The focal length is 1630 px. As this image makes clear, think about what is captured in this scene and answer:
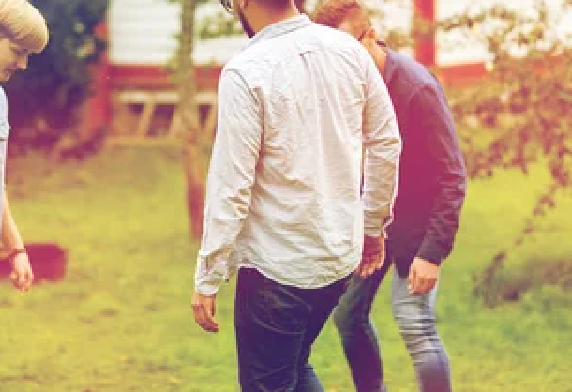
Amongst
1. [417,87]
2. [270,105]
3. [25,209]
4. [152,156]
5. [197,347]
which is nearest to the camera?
[270,105]

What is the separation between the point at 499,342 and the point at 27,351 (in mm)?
2609

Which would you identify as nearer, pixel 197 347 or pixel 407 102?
pixel 407 102

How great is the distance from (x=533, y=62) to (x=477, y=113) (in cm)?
52

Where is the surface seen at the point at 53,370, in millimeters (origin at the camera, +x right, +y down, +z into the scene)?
(-1223, 918, 8542)

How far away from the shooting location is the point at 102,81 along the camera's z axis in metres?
18.5

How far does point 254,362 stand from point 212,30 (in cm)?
904

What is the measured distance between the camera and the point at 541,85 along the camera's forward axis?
392 inches

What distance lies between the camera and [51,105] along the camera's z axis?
15.4 meters

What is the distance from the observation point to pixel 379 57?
5.95 m

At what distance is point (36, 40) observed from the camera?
529 centimetres

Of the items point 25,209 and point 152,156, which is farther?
point 152,156

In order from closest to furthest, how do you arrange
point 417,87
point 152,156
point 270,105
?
1. point 270,105
2. point 417,87
3. point 152,156

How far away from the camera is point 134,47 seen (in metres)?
18.5

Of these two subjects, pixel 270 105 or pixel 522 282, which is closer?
pixel 270 105

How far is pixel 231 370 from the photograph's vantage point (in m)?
8.39

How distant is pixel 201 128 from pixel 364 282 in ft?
39.3

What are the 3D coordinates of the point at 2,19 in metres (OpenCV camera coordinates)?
(-0.91, -0.57, 5.24)

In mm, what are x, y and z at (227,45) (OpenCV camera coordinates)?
(-630, -1625, 17667)

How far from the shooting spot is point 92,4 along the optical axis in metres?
15.1

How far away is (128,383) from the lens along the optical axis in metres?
8.19

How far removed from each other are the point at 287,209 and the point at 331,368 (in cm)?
393

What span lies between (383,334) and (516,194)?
569 cm
